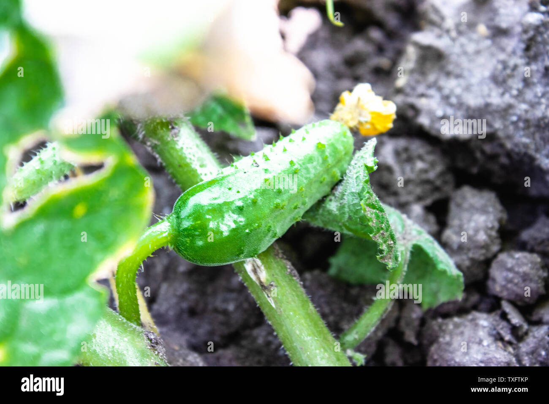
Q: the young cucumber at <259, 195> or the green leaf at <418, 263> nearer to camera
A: young cucumber
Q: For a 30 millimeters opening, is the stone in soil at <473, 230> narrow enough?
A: Yes
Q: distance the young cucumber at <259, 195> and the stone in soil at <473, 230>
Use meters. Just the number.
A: 0.084
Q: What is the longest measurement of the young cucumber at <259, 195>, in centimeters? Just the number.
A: 5.7
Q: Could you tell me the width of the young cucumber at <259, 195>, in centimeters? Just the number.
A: 2.3
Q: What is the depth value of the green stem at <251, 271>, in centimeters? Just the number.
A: 21.1
